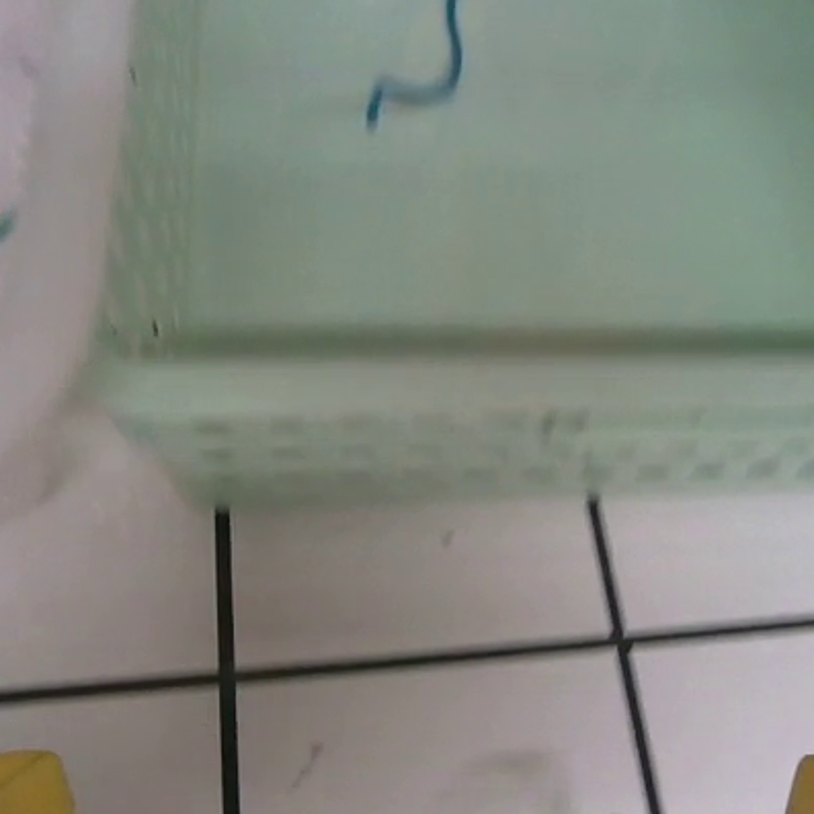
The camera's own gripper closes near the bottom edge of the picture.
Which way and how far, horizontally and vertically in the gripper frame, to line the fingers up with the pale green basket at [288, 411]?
You'd move 2.3 centimetres left and 2.6 centimetres up.
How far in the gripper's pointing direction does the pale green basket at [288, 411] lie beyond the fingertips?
5.7 centimetres along the approach axis.
